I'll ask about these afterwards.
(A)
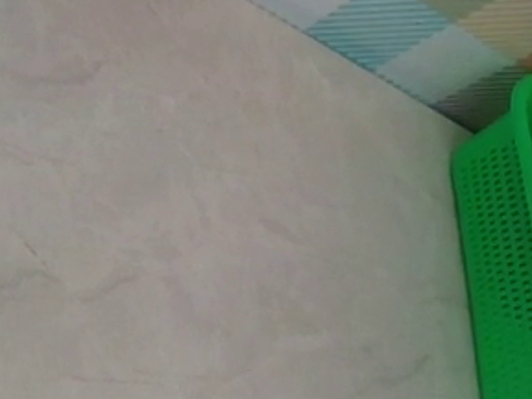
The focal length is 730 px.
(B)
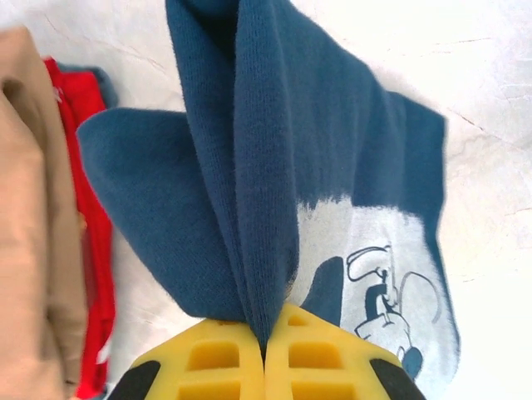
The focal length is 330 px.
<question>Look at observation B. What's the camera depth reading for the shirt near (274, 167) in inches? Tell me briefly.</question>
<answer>It's about 2.7 in away.</answer>
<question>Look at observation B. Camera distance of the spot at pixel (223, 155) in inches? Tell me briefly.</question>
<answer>The depth is 2.8 in.</answer>
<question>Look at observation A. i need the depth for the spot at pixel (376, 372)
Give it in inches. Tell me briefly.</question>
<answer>Around 21.9 in.</answer>
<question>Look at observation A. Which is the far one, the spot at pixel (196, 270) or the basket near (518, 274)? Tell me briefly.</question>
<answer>The basket near (518, 274) is the more distant one.</answer>
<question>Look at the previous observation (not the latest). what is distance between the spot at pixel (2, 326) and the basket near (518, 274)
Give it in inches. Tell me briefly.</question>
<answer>Estimated: 16.4 in.</answer>
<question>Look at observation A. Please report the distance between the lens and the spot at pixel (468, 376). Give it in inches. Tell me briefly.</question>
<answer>I'd say 24.9 in.</answer>
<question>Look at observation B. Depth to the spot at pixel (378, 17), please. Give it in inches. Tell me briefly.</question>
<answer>Roughly 9.4 in from the viewpoint.</answer>
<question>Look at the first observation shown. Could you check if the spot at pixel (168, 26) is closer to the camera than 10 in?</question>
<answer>Nope</answer>
